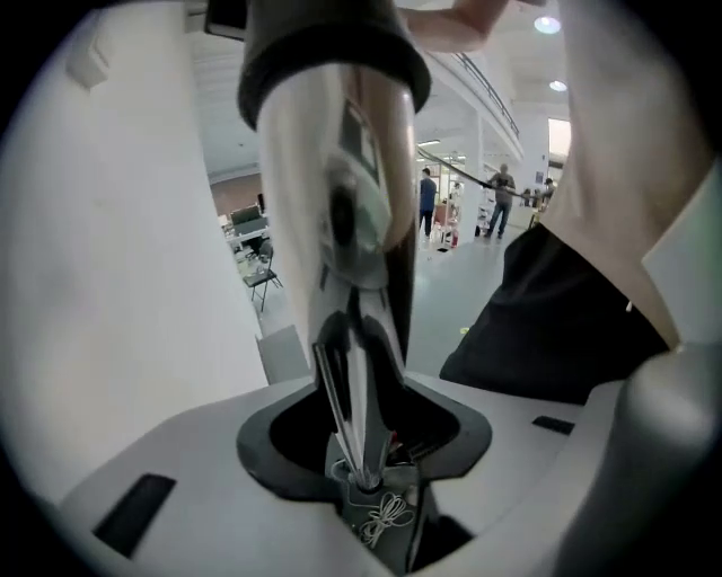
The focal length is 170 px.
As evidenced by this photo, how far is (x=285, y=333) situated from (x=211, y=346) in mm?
944

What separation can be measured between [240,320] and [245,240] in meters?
2.879

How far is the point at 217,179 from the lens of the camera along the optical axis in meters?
3.221

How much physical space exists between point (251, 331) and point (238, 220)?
3.137 metres

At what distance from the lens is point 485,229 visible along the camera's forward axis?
149.37 inches

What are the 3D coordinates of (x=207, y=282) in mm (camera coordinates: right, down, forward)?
(-665, -30, 592)

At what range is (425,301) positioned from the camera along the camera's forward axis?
162.5 cm

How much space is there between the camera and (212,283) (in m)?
0.670

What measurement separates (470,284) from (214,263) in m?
2.440

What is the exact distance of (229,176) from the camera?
3.361 meters

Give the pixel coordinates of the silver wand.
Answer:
[333, 157]

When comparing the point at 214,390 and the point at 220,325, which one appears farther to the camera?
the point at 220,325

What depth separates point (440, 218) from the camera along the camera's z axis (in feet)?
12.033

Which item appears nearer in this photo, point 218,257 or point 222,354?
point 222,354

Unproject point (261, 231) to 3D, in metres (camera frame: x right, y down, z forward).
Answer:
(-2.077, -1.208, 3.171)

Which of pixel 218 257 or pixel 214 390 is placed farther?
pixel 218 257

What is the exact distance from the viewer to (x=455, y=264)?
234.1 cm

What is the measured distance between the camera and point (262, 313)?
191.9 centimetres
